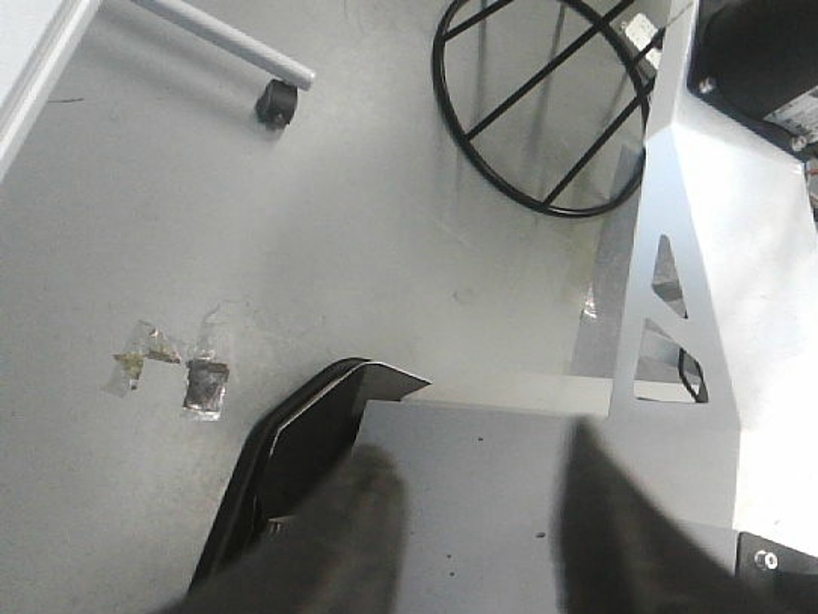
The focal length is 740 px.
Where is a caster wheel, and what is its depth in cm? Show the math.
Pixel: (273, 103)
Edge pixels: (259, 98), (294, 111)
Size in pixels = sqrt((294 - 259)^2 + (111 - 98)^2) = 37 px
Actual size: about 5.4 cm
Distance from the camera = focal length * actual size / size in pixels = 740 * 5.4 / 37 = 108.0 cm
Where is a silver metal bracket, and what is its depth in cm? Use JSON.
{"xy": [740, 302], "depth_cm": 46.6}
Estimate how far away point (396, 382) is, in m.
1.00
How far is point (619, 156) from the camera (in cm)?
147.7
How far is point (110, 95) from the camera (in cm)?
101.8
